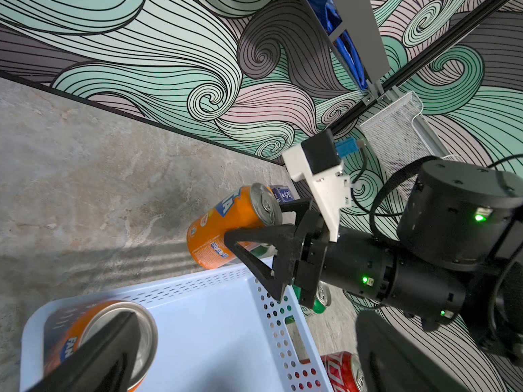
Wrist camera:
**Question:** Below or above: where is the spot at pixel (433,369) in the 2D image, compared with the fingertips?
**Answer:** In the 2D image, the spot at pixel (433,369) is below the fingertips.

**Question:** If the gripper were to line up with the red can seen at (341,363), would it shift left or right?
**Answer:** My answer: right.

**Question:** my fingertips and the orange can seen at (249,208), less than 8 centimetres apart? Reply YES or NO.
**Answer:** NO

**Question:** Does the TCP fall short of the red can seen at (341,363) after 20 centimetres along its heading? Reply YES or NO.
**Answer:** NO

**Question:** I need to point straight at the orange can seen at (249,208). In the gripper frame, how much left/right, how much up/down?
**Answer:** Go 0.3 centimetres right and 3.3 centimetres down.

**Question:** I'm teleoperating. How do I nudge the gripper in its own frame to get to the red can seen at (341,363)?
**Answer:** The gripper should go 15.1 centimetres right, 29.6 centimetres down and 14.3 centimetres forward.

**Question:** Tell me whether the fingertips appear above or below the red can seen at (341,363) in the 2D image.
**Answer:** The fingertips appear above the red can seen at (341,363) in the 2D image.

